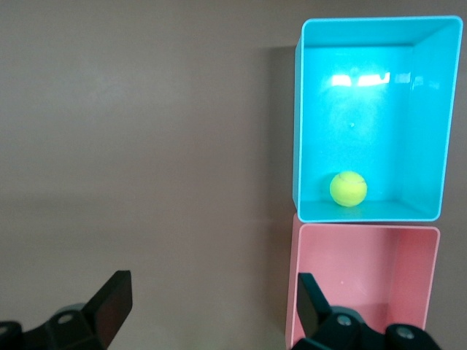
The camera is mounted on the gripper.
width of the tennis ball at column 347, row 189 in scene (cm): 6.4
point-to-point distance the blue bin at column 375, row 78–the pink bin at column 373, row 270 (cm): 39.3
